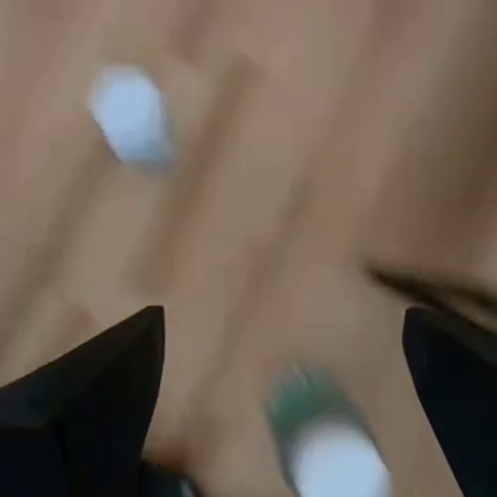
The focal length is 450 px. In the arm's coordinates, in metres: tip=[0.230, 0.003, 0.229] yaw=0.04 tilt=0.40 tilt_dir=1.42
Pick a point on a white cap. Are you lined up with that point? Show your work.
White cap: at (127, 105)
Where the gripper would land: (238, 289)
Offset right in the image: about -0.071 m
Offset up in the image: about 0.113 m
Image right, in the arm's axes = (cos(yaw), sin(yaw)) = (cos(0.04), sin(0.04)) = (0.999, 0.040)
Image up, in the arm's axes = (-sin(yaw), cos(yaw)) = (-0.040, 0.999)
Move = offset right * image right + offset up * image up = -0.071 * (0.999, 0.040) + 0.113 * (-0.040, 0.999) = (-0.075, 0.110) m
Target = tip + move = (0.230, 0.003) + (-0.075, 0.110) = (0.155, 0.113) m
Length of the move = sqrt((-0.075)^2 + 0.110^2) = 0.133 m
Lined up (within 0.02 m)? 0.133 >= 0.02, so no
